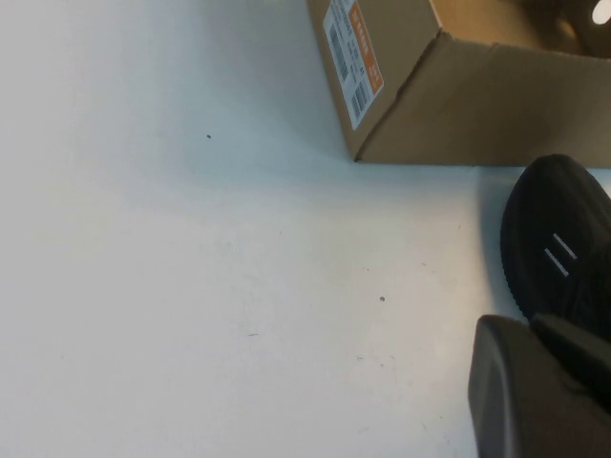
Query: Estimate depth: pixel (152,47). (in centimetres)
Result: Maybe 42.2 cm.
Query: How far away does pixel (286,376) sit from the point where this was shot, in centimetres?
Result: It's about 33.7 cm away.
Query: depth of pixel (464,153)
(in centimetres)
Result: It's roughly 44.5 cm from the lens.
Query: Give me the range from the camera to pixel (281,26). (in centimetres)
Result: About 47.3 cm.
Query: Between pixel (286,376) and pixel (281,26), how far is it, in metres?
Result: Around 0.288 m, point to point.
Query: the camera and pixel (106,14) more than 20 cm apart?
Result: Yes
